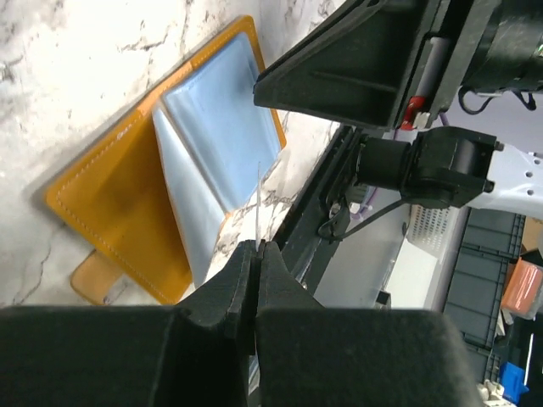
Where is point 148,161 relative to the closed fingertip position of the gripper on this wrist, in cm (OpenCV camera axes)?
(-5.7, -4.2, 1.8)

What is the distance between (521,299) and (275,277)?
2555 millimetres

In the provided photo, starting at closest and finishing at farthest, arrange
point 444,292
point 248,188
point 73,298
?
point 73,298, point 248,188, point 444,292

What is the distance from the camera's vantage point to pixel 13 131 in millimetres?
123

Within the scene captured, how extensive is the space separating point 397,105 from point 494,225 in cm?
265.6

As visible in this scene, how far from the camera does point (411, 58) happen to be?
0.538ft

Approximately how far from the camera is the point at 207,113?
0.190 meters

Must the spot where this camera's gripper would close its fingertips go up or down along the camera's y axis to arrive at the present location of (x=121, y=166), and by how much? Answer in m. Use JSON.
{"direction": "up", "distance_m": 0.038}

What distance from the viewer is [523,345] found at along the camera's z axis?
233.0cm

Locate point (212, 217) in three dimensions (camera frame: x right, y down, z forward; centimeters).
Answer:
(-4.0, 0.6, 21.5)

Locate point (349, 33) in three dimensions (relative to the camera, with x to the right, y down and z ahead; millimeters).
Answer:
(38, -89, 168)

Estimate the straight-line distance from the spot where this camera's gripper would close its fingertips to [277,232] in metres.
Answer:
0.177

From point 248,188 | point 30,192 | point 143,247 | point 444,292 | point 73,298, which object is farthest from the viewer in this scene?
point 444,292

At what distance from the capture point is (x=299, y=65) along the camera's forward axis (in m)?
0.181

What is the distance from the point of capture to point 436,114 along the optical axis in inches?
6.99

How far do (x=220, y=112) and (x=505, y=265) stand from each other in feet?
8.443

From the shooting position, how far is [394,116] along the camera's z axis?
183 mm

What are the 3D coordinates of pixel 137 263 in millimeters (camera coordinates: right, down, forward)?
(-73, 30, 176)

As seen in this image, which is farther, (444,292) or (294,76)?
(444,292)

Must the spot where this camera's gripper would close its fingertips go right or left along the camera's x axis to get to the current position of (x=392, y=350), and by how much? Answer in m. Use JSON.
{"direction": "right", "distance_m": 0.018}

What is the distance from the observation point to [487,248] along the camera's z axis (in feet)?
7.502

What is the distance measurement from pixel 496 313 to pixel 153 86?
250.7 cm

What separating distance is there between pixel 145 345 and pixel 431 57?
183 millimetres

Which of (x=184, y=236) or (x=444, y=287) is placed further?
(x=444, y=287)

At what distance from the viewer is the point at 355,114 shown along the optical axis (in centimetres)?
19.2

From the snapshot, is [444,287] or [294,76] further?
[444,287]

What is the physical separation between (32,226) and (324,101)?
0.156m
